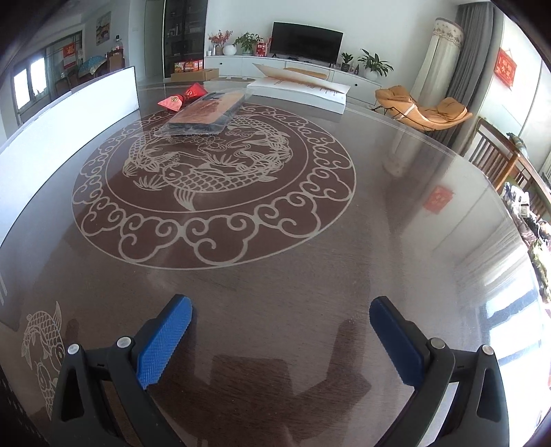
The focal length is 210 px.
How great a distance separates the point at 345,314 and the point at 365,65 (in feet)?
9.50

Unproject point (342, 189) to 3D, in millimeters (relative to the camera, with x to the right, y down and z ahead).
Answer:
(62, -44, 194)

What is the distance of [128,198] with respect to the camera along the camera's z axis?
15.7 cm

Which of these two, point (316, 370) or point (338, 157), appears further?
point (338, 157)

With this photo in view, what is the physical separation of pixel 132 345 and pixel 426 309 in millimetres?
181

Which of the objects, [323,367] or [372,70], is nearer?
[323,367]

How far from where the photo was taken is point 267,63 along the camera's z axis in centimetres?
203.7

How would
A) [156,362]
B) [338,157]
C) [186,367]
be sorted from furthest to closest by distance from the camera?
1. [338,157]
2. [186,367]
3. [156,362]

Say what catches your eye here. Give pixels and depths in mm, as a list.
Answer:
- white book (300, 89): 346 mm

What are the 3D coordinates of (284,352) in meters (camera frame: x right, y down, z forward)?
(0.003, 0.064, 0.103)

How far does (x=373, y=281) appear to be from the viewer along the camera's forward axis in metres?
0.14

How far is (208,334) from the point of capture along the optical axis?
0.10m

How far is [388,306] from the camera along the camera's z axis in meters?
0.09

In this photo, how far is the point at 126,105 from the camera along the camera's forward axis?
0.27 metres

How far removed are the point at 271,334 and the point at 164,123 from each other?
0.32 meters

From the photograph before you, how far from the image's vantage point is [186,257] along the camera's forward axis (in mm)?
131

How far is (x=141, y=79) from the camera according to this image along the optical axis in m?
2.67

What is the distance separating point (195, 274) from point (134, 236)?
63 mm
